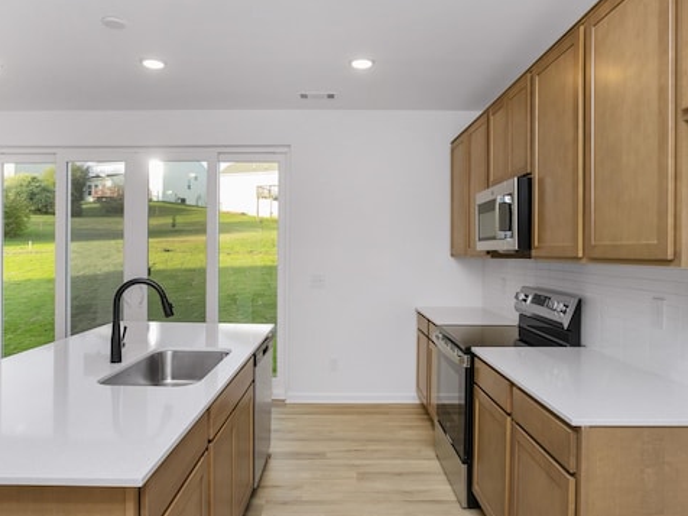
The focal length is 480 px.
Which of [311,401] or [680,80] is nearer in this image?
[680,80]

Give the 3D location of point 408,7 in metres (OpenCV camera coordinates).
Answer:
(0.32, -1.25, 2.39)

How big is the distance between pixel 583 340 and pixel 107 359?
237 centimetres

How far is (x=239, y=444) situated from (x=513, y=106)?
2252mm

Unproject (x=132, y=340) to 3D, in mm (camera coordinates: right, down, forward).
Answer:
(-1159, 451, 2603)

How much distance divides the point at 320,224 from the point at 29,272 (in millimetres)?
2686

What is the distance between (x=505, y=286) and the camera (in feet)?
12.3

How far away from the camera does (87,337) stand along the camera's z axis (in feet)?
8.45

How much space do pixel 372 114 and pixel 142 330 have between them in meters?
2.62

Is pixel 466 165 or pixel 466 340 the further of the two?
pixel 466 165

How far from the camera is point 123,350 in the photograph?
2.34 m

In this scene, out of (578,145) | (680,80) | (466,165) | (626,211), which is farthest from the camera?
(466,165)

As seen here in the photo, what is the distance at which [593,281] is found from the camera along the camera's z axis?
8.21 feet

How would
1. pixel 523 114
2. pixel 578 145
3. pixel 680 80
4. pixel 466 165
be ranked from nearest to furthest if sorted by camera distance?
1. pixel 680 80
2. pixel 578 145
3. pixel 523 114
4. pixel 466 165

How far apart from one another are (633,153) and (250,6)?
1.86m

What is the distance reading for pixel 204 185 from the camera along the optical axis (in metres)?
4.29

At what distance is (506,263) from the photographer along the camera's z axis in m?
3.76

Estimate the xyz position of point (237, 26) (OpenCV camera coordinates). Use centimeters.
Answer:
(-58, -126, 259)

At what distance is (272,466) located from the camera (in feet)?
9.74

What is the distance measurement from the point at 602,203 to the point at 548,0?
116cm

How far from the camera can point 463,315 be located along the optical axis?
12.2 feet

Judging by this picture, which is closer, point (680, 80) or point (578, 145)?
point (680, 80)

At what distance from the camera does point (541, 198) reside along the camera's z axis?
2.31 m
